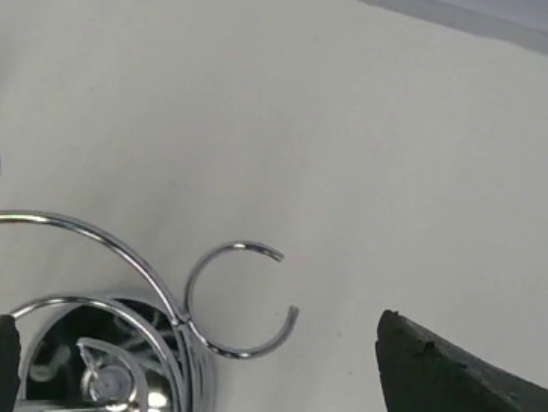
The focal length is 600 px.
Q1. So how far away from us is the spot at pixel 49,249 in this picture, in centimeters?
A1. 46.2 centimeters

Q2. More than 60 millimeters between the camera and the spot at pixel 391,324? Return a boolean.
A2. true

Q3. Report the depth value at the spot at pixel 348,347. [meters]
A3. 0.447 meters

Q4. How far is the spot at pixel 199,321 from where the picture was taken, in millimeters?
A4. 449 millimeters

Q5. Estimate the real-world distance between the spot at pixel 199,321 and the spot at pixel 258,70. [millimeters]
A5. 222 millimeters

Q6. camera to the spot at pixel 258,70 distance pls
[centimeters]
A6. 52.3 centimeters

